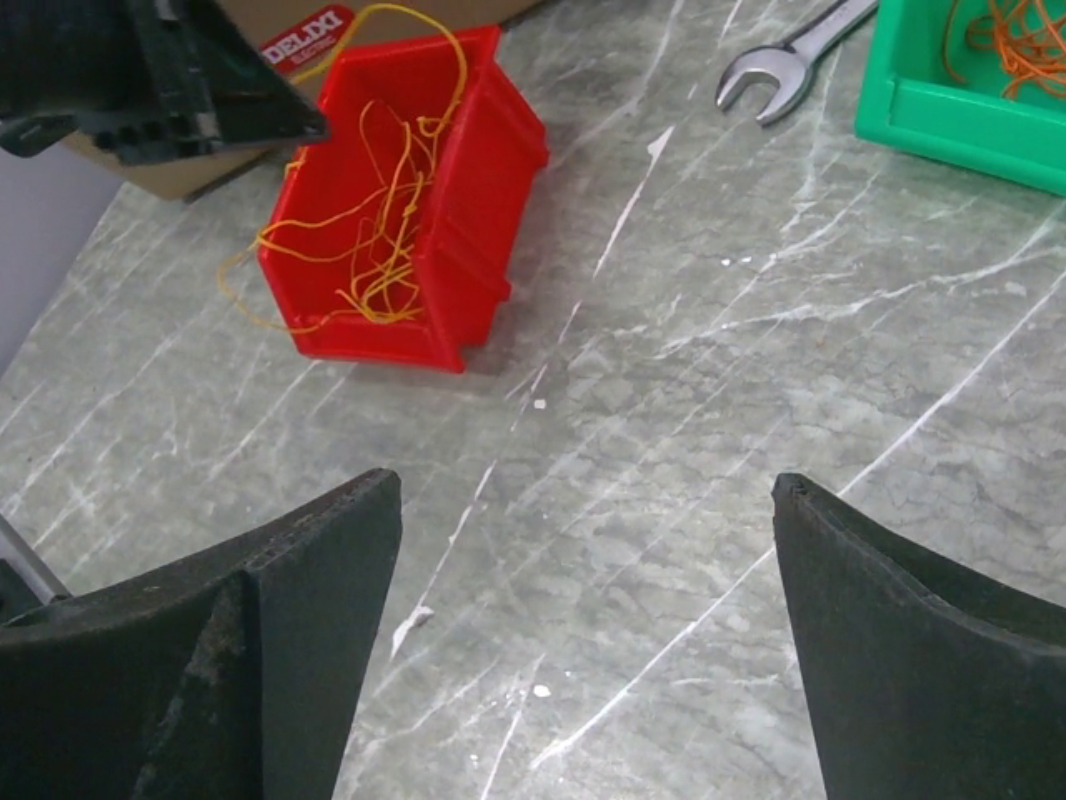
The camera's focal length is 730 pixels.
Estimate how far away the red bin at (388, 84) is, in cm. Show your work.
Actual span ≈ 13.0 cm
Edge pixels: (299, 162), (518, 225)
Span in pixels = √((518 - 299)² + (225 - 162)²) = 228 px
Distance = focal length × actual span / span in pixels = 730 × 13.0 / 228 = 41.6 cm
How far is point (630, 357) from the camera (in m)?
0.375
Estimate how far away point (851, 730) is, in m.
0.101
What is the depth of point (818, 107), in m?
0.378
